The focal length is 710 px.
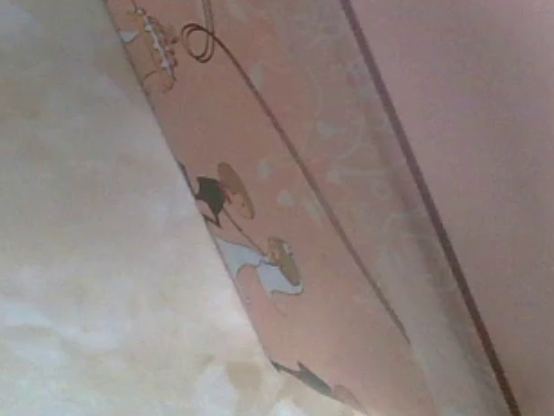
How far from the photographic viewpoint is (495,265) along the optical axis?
0.332ft

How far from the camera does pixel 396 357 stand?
12.2cm

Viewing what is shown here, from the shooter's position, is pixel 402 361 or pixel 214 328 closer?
pixel 402 361

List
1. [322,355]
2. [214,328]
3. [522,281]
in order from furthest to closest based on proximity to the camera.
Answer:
1. [214,328]
2. [322,355]
3. [522,281]

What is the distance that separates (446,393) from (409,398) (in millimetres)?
21

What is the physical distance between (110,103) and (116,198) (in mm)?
22

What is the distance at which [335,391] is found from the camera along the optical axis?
0.508ft

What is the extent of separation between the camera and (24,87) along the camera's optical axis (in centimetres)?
15.1

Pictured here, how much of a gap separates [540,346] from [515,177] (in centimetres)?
2.4

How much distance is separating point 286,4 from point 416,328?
0.050 metres

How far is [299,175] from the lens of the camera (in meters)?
0.117

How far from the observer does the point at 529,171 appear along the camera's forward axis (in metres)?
0.104

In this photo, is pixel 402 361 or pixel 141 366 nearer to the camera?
pixel 402 361

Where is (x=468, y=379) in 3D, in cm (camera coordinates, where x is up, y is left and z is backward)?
(-2.3, -2.6, -10.0)

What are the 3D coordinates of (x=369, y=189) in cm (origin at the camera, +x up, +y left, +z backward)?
(0.3, -1.3, -9.9)

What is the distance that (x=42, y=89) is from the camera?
0.503 feet

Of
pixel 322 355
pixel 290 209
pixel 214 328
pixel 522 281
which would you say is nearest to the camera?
pixel 522 281

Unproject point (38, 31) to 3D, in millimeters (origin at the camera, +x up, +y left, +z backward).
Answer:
(39, 53, -153)

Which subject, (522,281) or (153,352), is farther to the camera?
(153,352)

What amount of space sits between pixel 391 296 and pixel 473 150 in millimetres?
26

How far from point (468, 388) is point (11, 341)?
97mm

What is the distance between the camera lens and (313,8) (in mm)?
88

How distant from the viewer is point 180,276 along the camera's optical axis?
0.170 metres
